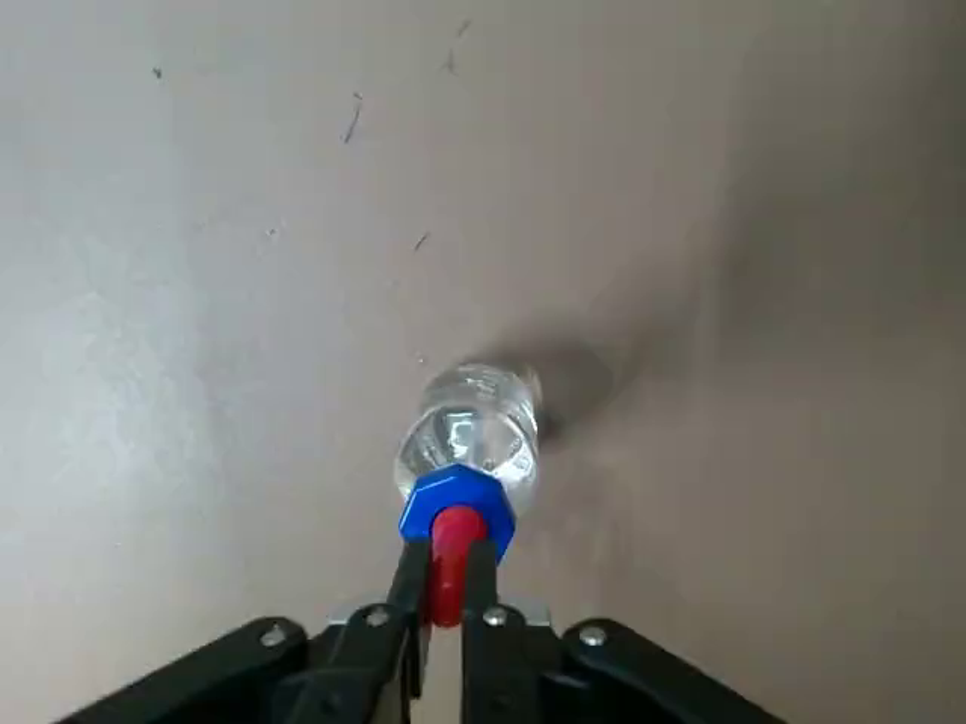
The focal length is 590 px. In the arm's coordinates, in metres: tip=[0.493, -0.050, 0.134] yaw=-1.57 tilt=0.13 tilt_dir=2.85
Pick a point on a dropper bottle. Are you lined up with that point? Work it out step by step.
Dropper bottle: at (467, 439)
Spot straight below the gripper: (456, 544)
Gap right in the picture ≈ -0.001 m
Gap up in the picture ≈ 0.013 m
Picture right, in the arm's axes = (cos(yaw), sin(yaw)) = (cos(-1.57), sin(-1.57)) = (0.001, -1.000)
Picture up, in the arm's axes = (-sin(yaw), cos(yaw)) = (1.000, 0.001)
Move = gap right · picture right + gap up · picture up = -0.001 · (0.001, -1.000) + 0.013 · (1.000, 0.001) = (0.013, 0.001) m
New position = tip + move = (0.493, -0.050) + (0.013, 0.001) = (0.506, -0.049) m
Distance to move = √(0.013² + 0.001²) = 0.013 m
Lined up (within 0.02 m)? 0.013 < 0.02, so yes
